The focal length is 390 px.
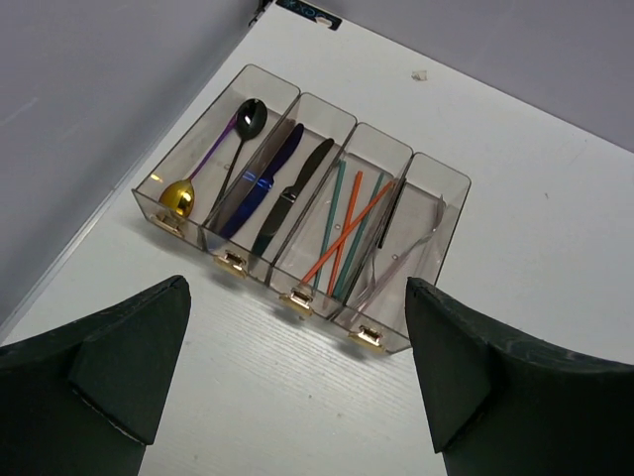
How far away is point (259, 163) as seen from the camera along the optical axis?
491 mm

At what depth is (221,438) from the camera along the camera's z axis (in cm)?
36.7

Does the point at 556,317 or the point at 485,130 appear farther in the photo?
the point at 485,130

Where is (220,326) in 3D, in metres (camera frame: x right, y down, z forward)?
(-0.094, 0.089, 0.408)

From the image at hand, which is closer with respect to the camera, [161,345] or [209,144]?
[161,345]

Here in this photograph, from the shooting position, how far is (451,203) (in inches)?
20.41

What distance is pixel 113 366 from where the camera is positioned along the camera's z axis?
94mm

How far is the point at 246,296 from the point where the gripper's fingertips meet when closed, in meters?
0.287

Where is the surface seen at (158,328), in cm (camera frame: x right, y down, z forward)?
(-4.7, 2.7, 12.0)

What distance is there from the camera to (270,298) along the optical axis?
43.0 centimetres

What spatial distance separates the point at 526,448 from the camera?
67 mm

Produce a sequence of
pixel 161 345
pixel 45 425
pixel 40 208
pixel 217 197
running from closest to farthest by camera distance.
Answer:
pixel 45 425 < pixel 161 345 < pixel 40 208 < pixel 217 197

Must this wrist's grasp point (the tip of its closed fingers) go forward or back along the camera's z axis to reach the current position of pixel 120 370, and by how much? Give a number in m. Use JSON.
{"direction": "back", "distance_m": 0.052}

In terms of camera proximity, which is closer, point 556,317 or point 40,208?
point 40,208

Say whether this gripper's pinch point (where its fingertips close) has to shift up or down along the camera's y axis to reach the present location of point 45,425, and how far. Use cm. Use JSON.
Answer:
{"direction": "down", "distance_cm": 1.7}

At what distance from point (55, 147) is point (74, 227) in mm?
107

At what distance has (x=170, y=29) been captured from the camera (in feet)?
1.537

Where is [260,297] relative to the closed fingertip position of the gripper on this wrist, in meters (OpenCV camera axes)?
(-0.049, 0.045, 0.279)

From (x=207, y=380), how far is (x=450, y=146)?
0.453m

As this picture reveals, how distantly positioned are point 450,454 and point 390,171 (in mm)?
453

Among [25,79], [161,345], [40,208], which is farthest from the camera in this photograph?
[40,208]

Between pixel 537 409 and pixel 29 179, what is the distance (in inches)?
16.98

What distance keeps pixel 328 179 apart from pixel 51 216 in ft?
1.045

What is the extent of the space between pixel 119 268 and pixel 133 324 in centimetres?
34.9

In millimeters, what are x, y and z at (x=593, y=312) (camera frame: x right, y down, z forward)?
(366, 91, 494)

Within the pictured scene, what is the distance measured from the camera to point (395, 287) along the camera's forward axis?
0.460m

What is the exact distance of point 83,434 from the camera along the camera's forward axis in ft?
0.268
